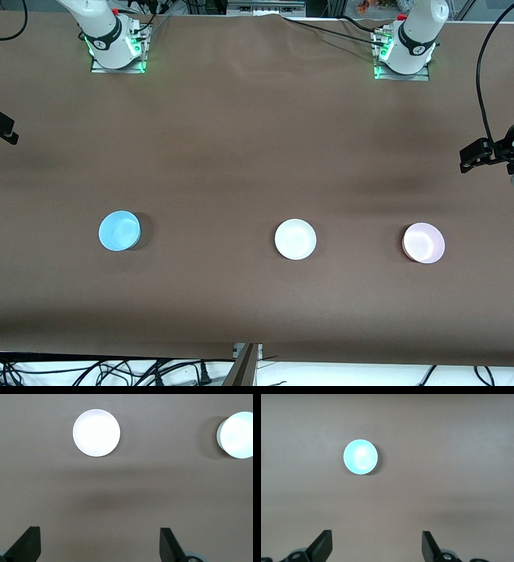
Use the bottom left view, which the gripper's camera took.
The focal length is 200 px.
Give the end-effector-frame move to the pink bowl @ x=97, y=432, all three parts. Answer in inches. Use a full sentence.
Answer:
Getting the fingertips onto the pink bowl @ x=97, y=432 requires moving 1.4 inches left, 3.5 inches up and 15.7 inches forward.
